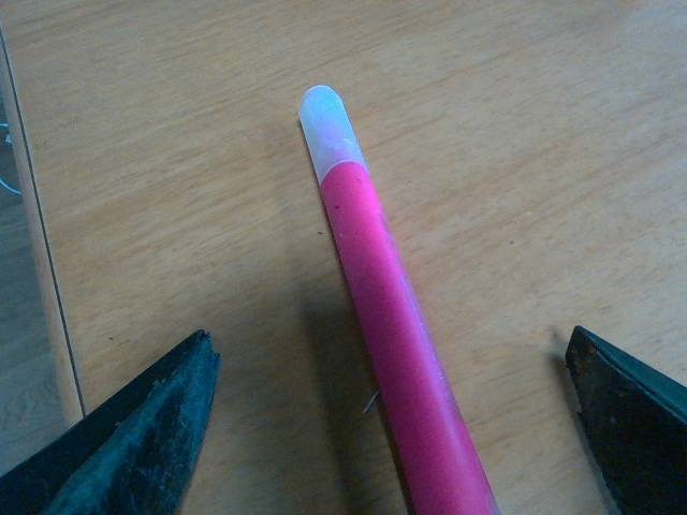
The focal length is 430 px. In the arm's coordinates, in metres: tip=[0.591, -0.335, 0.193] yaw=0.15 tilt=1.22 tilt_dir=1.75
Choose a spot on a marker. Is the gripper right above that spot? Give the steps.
Marker: at (444, 474)
Spot straight below the gripper: (386, 341)
Error right in the image ≈ 0.009 m
Error up in the image ≈ -0.030 m
Image right, in the arm's axes = (cos(yaw), sin(yaw)) = (cos(0.15), sin(0.15)) = (0.989, 0.149)
Image up, in the arm's axes = (-sin(yaw), cos(yaw)) = (-0.149, 0.989)
Move = error right × image right + error up × image up = 0.009 × (0.989, 0.149) + (-0.030) × (-0.149, 0.989) = (0.013, -0.028) m
New position = tip + move = (0.591, -0.335) + (0.013, -0.028) = (0.604, -0.363) m
Distance to move = √(0.013² + (-0.028)²) = 0.031 m
Lined up (within 0.02 m)? 0.031 ≥ 0.02, so no
